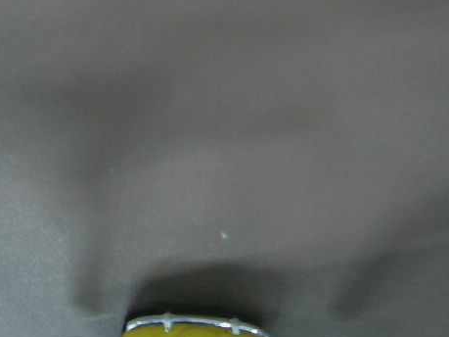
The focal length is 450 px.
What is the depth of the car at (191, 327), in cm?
13.8
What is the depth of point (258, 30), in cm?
9.5
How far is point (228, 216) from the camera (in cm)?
12.3
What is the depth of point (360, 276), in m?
0.137
